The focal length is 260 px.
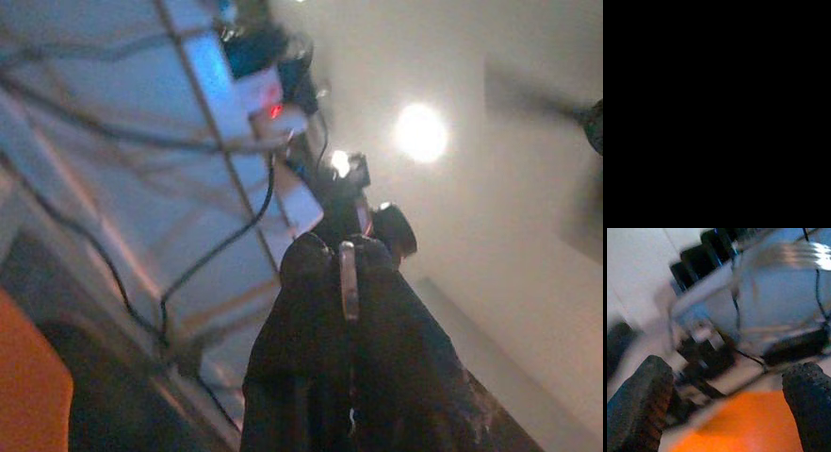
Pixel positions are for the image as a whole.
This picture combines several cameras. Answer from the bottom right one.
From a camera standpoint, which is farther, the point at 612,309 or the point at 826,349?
the point at 612,309

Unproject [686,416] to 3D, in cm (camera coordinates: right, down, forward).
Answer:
(-6.5, 15.4, 49.4)

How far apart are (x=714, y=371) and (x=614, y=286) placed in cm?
42.6

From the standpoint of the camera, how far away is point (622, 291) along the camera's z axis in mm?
785

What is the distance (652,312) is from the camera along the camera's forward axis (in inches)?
32.21

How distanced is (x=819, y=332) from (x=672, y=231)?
26.30 inches

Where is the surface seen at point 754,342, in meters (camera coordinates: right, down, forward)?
(0.089, 0.006, 0.627)

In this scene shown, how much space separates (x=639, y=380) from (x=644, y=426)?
0.058ft

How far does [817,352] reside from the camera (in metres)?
0.454

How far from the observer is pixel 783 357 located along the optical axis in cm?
50.1

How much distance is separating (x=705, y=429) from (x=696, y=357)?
0.345m

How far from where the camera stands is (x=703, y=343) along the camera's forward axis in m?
0.644

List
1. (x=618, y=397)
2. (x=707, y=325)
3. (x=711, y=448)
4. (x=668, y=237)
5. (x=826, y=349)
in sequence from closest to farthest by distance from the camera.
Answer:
1. (x=618, y=397)
2. (x=711, y=448)
3. (x=826, y=349)
4. (x=707, y=325)
5. (x=668, y=237)

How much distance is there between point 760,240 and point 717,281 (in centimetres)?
16.3

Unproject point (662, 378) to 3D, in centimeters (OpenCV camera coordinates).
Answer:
(-2.0, 1.4, 8.6)

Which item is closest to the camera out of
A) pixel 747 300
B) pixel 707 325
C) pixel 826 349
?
pixel 826 349

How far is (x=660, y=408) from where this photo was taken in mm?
80

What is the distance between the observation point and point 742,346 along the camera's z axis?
0.661 metres

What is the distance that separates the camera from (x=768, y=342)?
23.08 inches

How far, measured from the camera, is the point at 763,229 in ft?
1.368

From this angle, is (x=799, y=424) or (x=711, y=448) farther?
(x=711, y=448)

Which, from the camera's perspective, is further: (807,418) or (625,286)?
(625,286)

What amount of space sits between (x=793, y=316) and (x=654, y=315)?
48.1 cm
